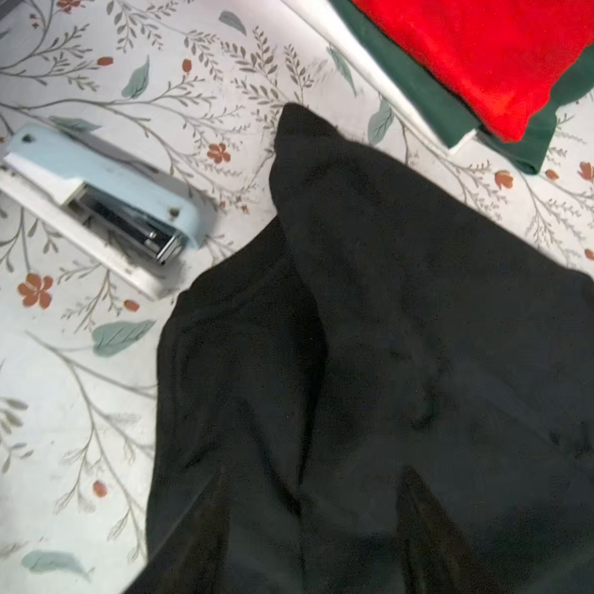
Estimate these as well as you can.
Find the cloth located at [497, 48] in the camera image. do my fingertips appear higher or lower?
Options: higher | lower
lower
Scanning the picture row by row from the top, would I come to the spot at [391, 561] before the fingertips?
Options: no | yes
no
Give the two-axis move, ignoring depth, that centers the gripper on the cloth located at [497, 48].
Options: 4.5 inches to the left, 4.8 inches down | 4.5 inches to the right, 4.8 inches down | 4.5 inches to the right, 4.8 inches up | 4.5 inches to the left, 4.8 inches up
4.5 inches to the right, 4.8 inches up
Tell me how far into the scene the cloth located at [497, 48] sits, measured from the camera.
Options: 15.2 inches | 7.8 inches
7.8 inches
